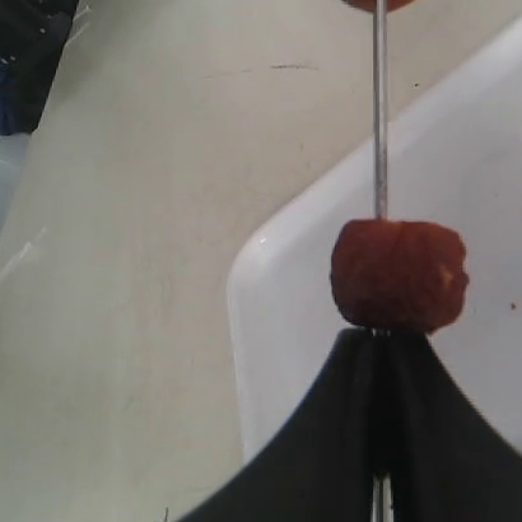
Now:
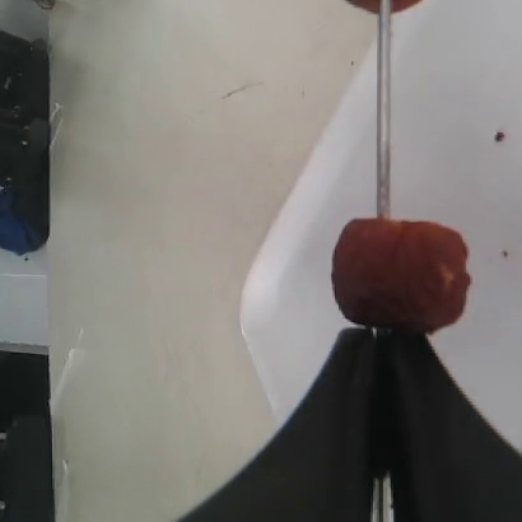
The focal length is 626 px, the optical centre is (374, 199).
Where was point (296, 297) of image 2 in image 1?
[288, 274]
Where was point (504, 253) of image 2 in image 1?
[508, 305]
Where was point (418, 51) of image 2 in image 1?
[482, 101]
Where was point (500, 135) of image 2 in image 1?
out of view
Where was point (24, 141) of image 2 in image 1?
[43, 29]
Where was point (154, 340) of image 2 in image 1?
[123, 265]
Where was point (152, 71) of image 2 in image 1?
[202, 16]
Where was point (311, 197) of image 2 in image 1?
[334, 191]
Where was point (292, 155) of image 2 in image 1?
[325, 146]
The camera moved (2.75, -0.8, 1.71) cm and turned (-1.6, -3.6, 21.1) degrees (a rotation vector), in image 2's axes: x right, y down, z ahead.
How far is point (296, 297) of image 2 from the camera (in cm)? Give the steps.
Match in image 1: (288, 274)
Lens distortion: small
With the camera's turn undone = (288, 274) rotated by (1.6, 3.6, -21.1) degrees = (356, 275)
Shift in x = 356 - 296 = 60 px
Pixels from centre = 356 - 374 = -18 px
Depth = (focal length * move right - pixels from centre * move ahead) / shift = (626 * 2.75 - (-18) * 1.71) / 60 = (1721.5 - (-30.78)) / 60 = 1752.28 / 60 = 29.2 cm
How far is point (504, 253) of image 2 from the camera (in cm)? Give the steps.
Match in image 1: (508, 305)
Lens distortion: small
With the camera's turn undone = (508, 305) rotated by (1.6, 3.6, -21.1) degrees = (575, 226)
Shift in x = 575 - 504 = 71 px
Pixels from centre = 575 - 374 = 201 px
Depth = (focal length * move right - pixels from centre * move ahead) / shift = (626 * 2.75 - 201 * 1.71) / 71 = (1721.5 - 343.71) / 71 = 1377.79 / 71 = 19.4 cm
